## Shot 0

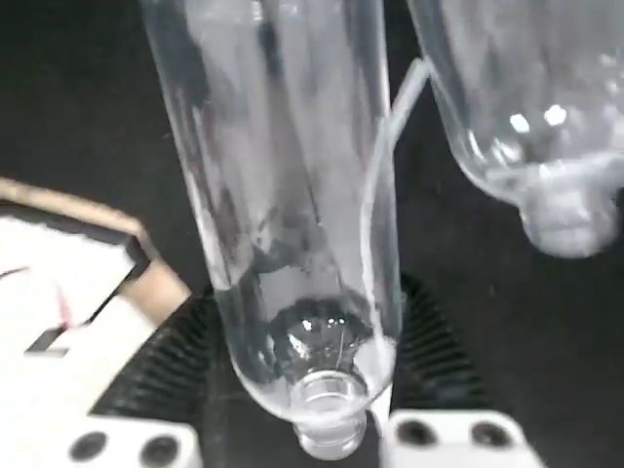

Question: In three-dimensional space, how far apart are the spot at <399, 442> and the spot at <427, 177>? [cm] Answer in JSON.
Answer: {"answer_cm": 8.3}

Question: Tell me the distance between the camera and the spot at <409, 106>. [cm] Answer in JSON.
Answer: {"answer_cm": 12.7}

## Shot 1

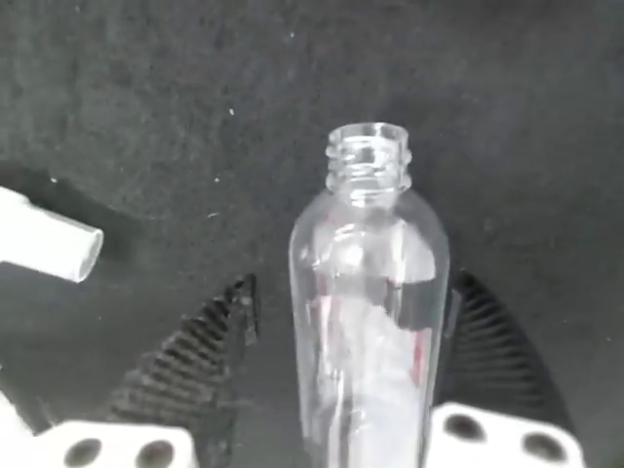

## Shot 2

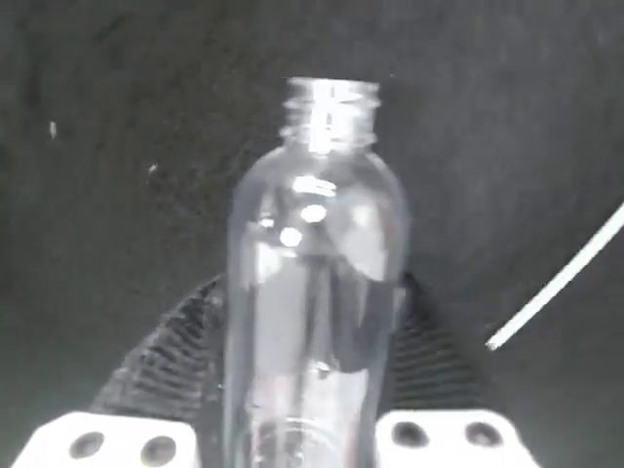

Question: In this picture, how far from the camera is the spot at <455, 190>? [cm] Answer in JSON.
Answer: {"answer_cm": 12.7}

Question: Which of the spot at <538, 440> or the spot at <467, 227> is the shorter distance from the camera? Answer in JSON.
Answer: {"answer": "spot at <467, 227>"}

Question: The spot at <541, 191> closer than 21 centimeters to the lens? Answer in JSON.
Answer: {"answer": true}

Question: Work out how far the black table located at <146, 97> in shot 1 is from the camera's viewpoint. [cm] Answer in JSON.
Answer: {"answer_cm": 12.5}

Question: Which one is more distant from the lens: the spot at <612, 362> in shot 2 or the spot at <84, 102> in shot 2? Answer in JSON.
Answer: {"answer": "spot at <612, 362> in shot 2"}

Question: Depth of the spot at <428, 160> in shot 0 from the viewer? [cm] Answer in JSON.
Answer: {"answer_cm": 13.5}

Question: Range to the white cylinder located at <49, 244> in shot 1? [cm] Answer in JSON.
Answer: {"answer_cm": 14.1}

